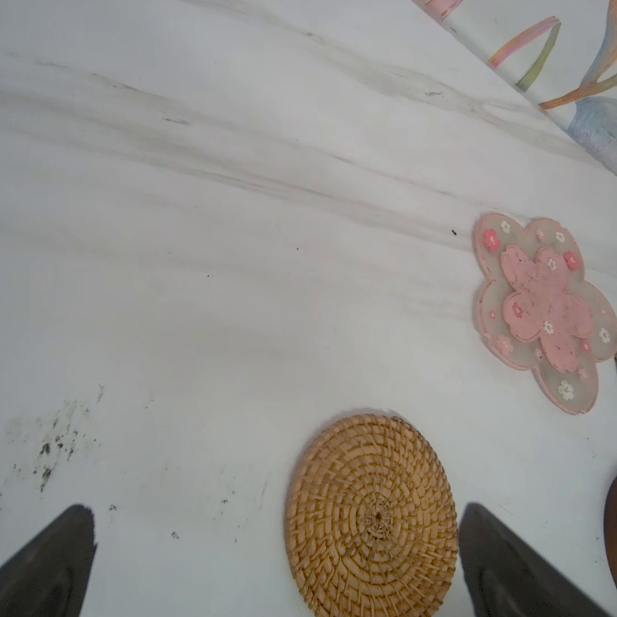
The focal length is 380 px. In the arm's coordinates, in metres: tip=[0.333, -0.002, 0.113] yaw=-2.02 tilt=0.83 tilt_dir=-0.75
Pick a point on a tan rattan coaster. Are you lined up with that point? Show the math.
Tan rattan coaster: pixel (373, 527)
Going straight down, the gripper lands at: (208, 488)
Error right in the image ≈ 0.091 m
Error up in the image ≈ -0.021 m
Image right, in the arm's axes = (cos(yaw), sin(yaw)) = (cos(-2.02), sin(-2.02)) = (-0.434, -0.901)
Image up, in the arm's axes = (-sin(yaw), cos(yaw)) = (0.901, -0.434)
Move = error right * image right + error up * image up = 0.091 * (-0.434, -0.901) + (-0.021) * (0.901, -0.434) = (-0.058, -0.073) m
Target = tip + move = (0.333, -0.002) + (-0.058, -0.073) = (0.275, -0.075) m
Length of the move = sqrt((-0.058)^2 + (-0.073)^2) = 0.093 m
Lined up (within 0.02 m)? 0.093 >= 0.02, so no
